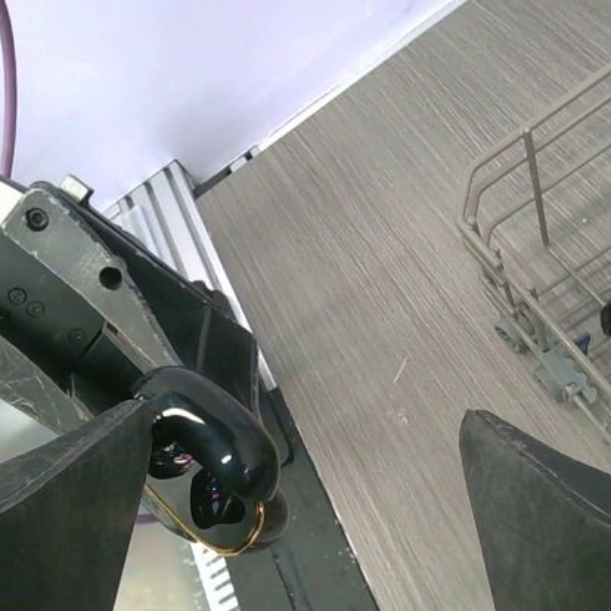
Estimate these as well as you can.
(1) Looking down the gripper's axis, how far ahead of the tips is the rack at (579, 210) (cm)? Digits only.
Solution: 30
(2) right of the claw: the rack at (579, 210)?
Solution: Yes
